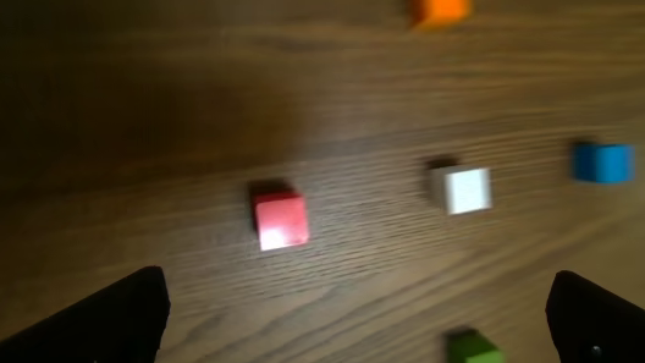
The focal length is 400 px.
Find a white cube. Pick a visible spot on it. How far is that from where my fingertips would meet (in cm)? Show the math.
Where the fingertips would meet: at (353, 294), depth ≈ 9.6 cm
White cube: at (461, 182), depth ≈ 25.1 cm
Ahead = object depth - fingertip depth = 25.1 - 9.6 = 15.5 cm
Right of the fingertips ≈ 6.8 cm
Down from the fingertips ≈ -1.4 cm
Distance = sqrt(ahead^2 + right^2 + down^2) = sqrt(15.5^2 + 6.8^2 + (-1.4)^2) = 17.0 cm
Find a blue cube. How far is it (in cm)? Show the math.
Pixel: (601, 160)
Opposite edges: (604, 146), (604, 182)
Apparent size = 182 - 146 = 36 px
Actual size ≈ 2.6 cm
Depth = focal length * actual size / apparent size = 400 * 2.6 / 36 = 28.9 cm
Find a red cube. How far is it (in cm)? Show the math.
Pixel: (281, 212)
Opposite edges: (278, 194), (285, 246)
Apparent size = sqrt((285 - 278)^2 + (246 - 194)^2) = 52 px
Actual size ≈ 2.9 cm
Depth = focal length * actual size / apparent size = 400 * 2.9 / 52 = 22.3 cm
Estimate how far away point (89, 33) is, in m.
0.210
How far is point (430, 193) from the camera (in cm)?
26.6
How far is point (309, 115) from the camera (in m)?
0.243
